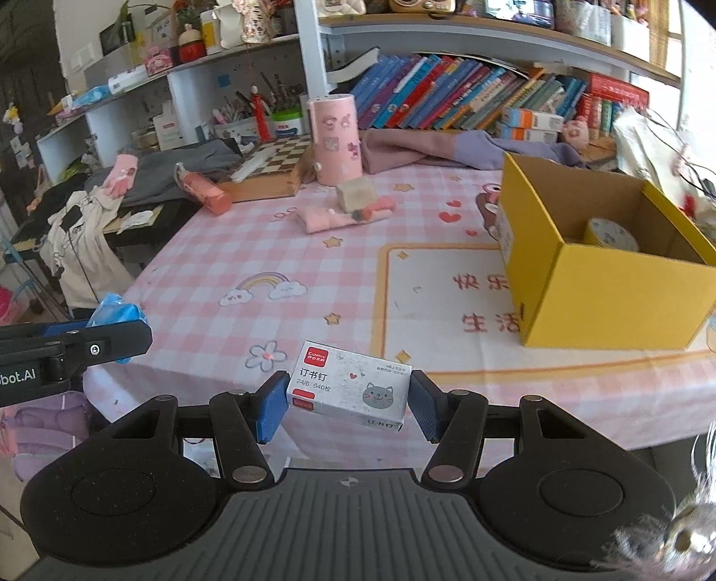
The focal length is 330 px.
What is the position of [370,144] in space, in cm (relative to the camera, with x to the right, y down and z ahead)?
(4.7, -30.7, 62.2)

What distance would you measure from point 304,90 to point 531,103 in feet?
1.993

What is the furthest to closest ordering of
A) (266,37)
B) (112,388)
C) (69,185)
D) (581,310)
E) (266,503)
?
(69,185) > (266,37) > (112,388) > (581,310) > (266,503)

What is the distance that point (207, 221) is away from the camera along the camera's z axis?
0.536 m

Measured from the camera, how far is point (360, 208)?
0.471 meters

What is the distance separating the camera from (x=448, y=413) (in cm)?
9.2

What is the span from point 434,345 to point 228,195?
0.432 m

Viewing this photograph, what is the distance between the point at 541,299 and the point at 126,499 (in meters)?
0.283

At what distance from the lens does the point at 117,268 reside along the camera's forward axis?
61.5 centimetres

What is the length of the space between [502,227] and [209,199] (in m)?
0.458

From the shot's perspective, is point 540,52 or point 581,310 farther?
point 540,52

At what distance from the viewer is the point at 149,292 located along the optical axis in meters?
0.402

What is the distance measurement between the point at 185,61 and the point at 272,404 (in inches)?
35.22

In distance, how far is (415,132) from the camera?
0.613m

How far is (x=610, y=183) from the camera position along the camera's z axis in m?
0.326

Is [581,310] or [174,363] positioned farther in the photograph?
[174,363]

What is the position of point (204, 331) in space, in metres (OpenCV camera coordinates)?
(-0.153, 0.036, 0.336)

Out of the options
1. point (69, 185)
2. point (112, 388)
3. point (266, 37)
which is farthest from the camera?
point (69, 185)

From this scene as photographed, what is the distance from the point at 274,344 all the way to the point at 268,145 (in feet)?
1.830

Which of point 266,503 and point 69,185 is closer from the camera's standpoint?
point 266,503

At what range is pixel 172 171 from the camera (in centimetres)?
60.1

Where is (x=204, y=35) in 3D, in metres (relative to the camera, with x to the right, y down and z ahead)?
(-0.348, -0.639, 0.572)

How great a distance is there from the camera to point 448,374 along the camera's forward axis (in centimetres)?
27.0
